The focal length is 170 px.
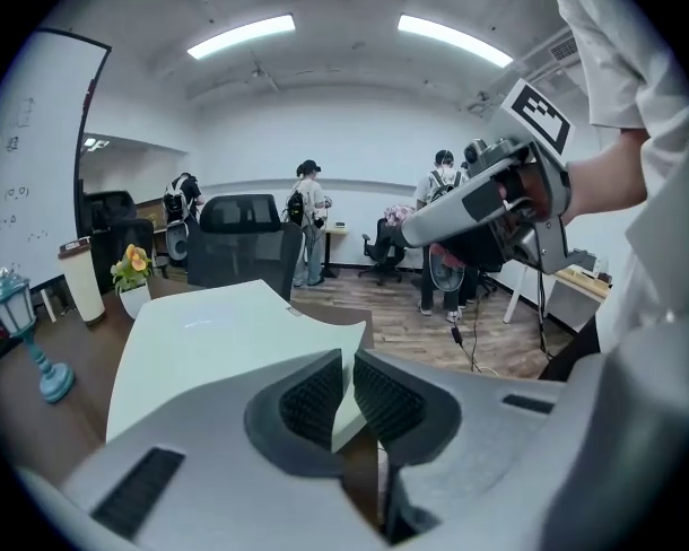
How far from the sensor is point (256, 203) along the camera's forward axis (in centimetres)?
63.7

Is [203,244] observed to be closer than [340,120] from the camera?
Yes

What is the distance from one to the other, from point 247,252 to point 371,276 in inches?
83.61

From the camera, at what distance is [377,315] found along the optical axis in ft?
5.39

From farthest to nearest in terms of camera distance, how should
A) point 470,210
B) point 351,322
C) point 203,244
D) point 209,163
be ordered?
point 209,163
point 203,244
point 351,322
point 470,210

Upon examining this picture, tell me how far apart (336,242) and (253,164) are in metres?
1.95

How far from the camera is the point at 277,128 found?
2096 mm

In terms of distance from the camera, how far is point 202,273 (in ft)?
1.91

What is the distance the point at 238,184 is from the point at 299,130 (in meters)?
1.38

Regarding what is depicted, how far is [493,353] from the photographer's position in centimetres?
108.3

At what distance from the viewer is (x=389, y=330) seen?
56.97 inches

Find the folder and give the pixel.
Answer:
[205,344]

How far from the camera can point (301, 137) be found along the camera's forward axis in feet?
7.11

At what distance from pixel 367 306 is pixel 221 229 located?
150.6cm

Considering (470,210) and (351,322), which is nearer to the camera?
(470,210)

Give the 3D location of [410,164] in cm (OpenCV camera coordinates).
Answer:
(104.7, -175.2, 228.3)

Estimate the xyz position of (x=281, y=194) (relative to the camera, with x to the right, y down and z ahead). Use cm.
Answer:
(-103.1, -132.3, 252.8)

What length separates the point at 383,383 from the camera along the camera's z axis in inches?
3.13
